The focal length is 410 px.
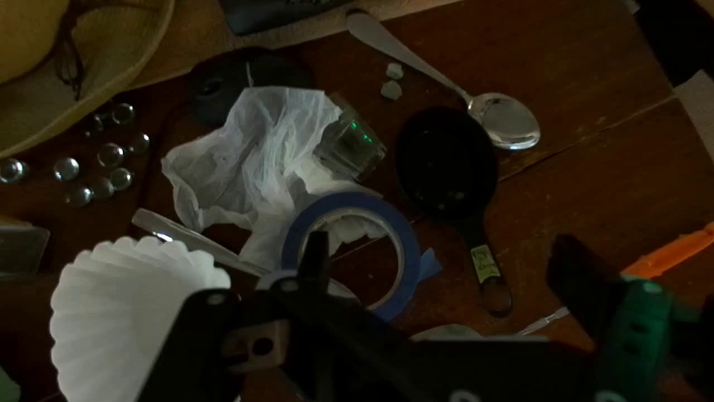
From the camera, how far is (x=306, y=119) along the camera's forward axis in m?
0.294

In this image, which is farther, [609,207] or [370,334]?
[609,207]

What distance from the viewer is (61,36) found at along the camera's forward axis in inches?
13.05

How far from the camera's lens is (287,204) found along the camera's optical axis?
315 millimetres

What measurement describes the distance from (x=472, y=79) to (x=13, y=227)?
0.396 meters

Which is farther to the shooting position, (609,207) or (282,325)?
(609,207)

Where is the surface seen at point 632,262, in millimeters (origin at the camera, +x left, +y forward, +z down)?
(-234, 352, 51)

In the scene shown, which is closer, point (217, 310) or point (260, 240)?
point (217, 310)

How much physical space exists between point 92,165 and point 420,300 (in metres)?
0.307

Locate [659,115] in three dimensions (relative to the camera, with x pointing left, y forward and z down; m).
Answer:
(-0.265, 0.363, -0.077)

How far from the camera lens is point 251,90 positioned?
0.990 feet

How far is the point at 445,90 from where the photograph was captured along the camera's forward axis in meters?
0.363

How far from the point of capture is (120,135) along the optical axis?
358mm

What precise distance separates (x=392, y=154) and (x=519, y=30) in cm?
16.2

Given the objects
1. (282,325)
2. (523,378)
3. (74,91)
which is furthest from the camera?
(74,91)

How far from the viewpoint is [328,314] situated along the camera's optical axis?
3.72 inches

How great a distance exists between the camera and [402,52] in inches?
14.29

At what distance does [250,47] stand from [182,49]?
60 millimetres

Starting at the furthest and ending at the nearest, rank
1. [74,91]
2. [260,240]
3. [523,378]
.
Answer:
1. [74,91]
2. [260,240]
3. [523,378]

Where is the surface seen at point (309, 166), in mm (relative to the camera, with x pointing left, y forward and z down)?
(39, 311, -28)

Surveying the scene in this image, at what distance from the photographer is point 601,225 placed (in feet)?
1.164

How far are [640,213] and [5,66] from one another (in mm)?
527

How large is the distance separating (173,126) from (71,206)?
111mm
